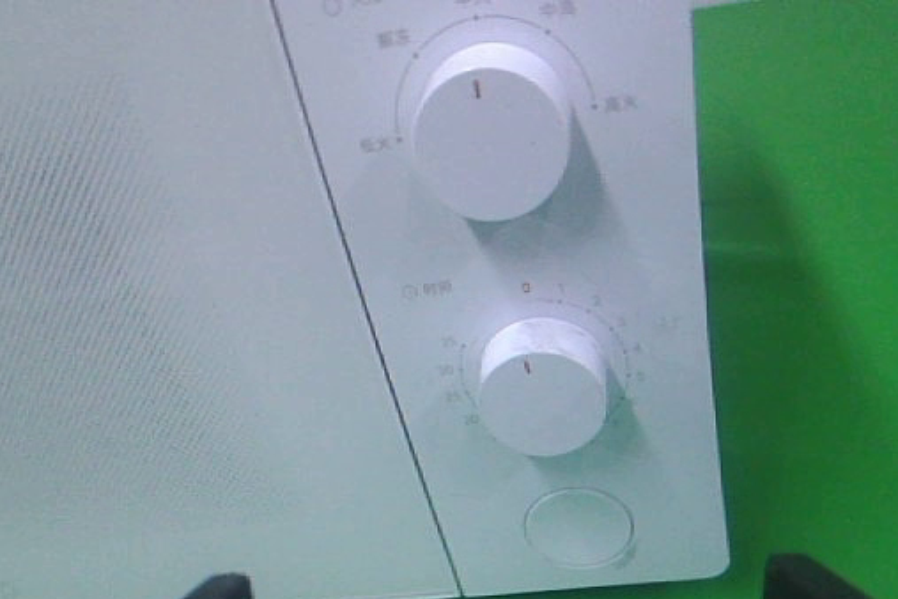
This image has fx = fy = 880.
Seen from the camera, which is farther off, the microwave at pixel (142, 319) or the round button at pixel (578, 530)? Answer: the round button
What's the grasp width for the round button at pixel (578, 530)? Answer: 35 mm
